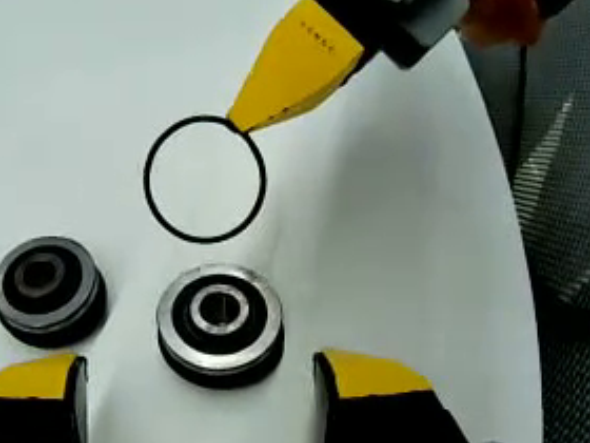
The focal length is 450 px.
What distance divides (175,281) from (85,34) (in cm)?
26.1

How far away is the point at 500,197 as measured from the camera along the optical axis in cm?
22.1

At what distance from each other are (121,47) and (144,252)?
0.630 feet

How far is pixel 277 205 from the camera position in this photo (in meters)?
0.20

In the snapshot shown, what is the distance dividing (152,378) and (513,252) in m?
0.17

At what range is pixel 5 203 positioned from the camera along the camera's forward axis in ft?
0.60

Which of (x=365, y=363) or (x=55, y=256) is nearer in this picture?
(x=365, y=363)

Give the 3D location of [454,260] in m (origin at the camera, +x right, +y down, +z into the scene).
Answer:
(0.072, 0.019, 0.191)

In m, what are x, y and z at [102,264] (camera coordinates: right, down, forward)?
(-0.077, 0.019, 0.170)

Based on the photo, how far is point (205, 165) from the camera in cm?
21.6

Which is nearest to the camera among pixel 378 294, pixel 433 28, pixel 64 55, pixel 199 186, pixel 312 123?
pixel 433 28

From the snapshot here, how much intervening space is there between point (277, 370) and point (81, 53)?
264mm

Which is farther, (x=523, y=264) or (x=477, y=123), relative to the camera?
(x=477, y=123)

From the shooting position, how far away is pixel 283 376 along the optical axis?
15.0 centimetres

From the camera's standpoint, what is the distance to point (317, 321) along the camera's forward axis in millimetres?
166

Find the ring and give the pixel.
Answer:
[205,178]

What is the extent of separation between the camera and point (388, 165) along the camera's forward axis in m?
0.23

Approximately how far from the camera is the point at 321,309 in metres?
0.17
